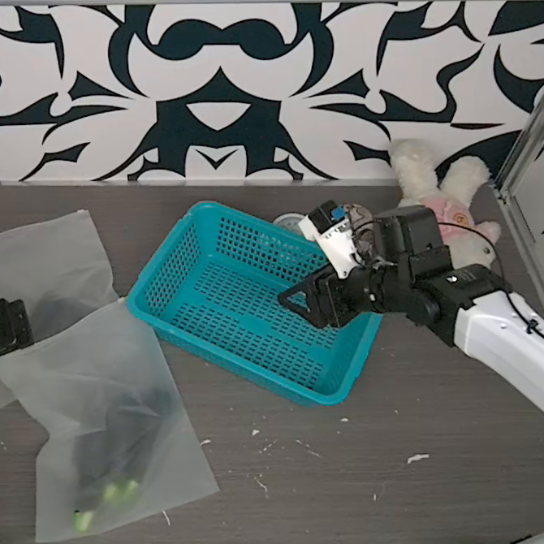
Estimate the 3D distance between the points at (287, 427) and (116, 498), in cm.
27.0
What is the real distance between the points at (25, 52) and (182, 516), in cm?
77.2
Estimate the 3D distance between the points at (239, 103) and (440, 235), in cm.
55.5
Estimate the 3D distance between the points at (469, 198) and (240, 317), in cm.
48.5
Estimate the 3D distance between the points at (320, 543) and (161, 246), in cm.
48.5
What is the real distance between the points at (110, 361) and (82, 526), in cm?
24.4
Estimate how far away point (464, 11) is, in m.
0.994
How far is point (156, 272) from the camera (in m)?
0.979
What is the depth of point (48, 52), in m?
1.038
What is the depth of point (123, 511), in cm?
82.1
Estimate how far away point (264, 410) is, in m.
0.928
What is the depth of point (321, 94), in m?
1.112
